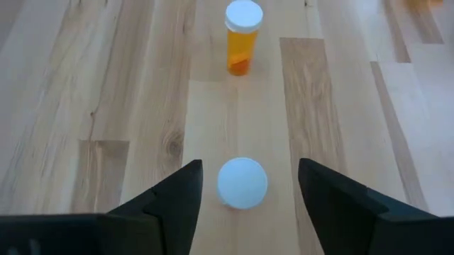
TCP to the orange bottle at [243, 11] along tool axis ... 0.085 m
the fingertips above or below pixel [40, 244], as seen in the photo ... above
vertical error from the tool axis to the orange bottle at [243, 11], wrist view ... up 0.079 m
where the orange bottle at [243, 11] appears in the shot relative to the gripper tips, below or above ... above
